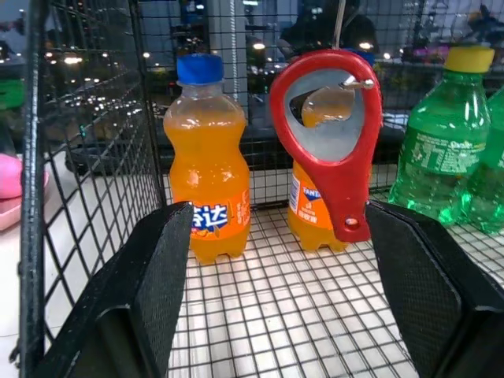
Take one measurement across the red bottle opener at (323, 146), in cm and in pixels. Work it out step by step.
Real span ~ 3.9 cm
Edge pixels: (283, 146), (375, 146)
Span in pixels = 375 - 283 = 92 px
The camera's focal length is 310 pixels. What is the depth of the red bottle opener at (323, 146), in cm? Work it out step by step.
Depth = focal length * real span / span in pixels = 310 * 3.9 / 92 = 13.1 cm
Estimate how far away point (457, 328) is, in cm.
5.9
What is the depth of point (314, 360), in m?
0.18
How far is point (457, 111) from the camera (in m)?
0.24
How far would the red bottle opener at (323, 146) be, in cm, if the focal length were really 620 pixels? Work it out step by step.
Depth = focal length * real span / span in pixels = 620 * 3.9 / 92 = 26.3 cm
